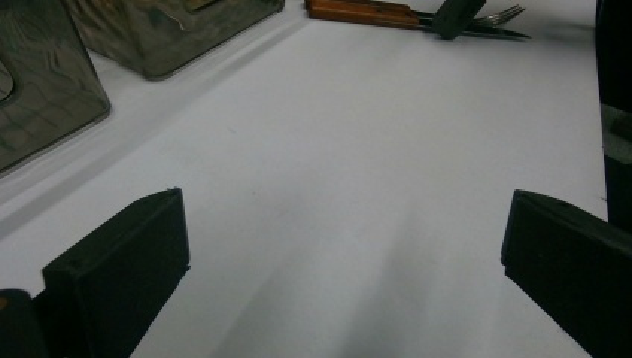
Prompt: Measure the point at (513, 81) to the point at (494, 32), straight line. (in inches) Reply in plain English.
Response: The Euclidean distance from the point at (513, 81) to the point at (494, 32) measures 2.8 inches.

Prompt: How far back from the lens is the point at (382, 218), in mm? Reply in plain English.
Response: Looking through the camera, the point at (382, 218) is about 162 millimeters away.

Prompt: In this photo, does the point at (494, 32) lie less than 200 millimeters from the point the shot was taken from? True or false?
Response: False

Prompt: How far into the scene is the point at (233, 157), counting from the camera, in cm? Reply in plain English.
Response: From the lens, the point at (233, 157) is about 17.5 centimeters away.

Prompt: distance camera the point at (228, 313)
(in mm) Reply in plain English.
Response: The point at (228, 313) is at a depth of 125 millimeters.

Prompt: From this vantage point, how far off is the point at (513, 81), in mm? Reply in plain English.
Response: Relative to the camera, the point at (513, 81) sits at a depth of 260 millimeters.

